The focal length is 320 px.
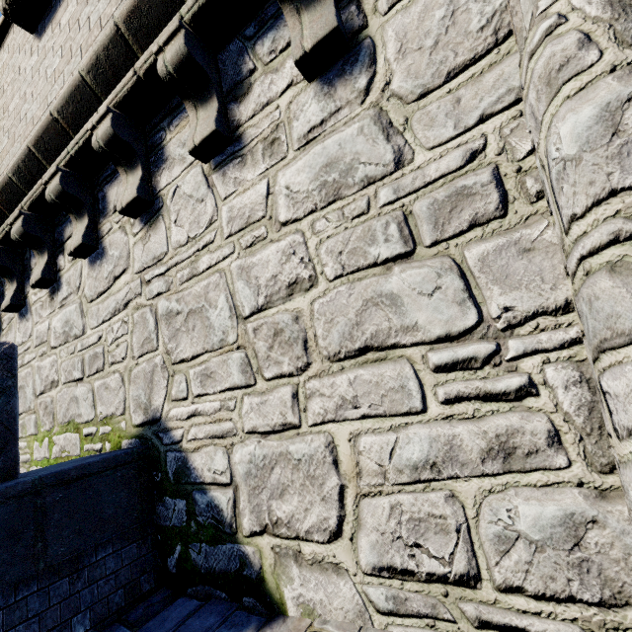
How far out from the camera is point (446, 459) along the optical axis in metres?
1.46

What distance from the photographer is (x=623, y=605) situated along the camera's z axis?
44.3 inches

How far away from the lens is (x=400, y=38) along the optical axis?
1723 mm

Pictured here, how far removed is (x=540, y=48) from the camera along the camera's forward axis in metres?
1.21

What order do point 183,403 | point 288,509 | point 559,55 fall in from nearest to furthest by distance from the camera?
1. point 559,55
2. point 288,509
3. point 183,403

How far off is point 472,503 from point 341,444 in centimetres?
66

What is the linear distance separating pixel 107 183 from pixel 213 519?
3.38 m

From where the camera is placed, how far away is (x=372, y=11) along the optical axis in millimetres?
1823

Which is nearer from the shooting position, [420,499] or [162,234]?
[420,499]

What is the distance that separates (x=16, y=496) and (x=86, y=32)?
3.91 meters

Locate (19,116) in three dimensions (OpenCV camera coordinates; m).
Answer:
(-3.57, -2.41, 3.80)

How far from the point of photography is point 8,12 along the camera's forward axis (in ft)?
11.5

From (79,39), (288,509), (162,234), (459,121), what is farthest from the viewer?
(79,39)

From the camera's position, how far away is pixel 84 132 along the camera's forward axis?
2996 mm

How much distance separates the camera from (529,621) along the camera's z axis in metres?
1.26

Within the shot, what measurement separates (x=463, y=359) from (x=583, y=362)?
1.39 ft

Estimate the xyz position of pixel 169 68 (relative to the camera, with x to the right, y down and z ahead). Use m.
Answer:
(-1.08, -1.82, 2.32)

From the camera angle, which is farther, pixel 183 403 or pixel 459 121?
pixel 183 403

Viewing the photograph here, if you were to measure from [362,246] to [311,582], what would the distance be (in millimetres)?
1896

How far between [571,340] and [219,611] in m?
2.50

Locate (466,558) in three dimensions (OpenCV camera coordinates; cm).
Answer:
(66, 106, 139)

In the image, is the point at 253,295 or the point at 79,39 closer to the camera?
the point at 253,295

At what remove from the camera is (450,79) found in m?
1.57
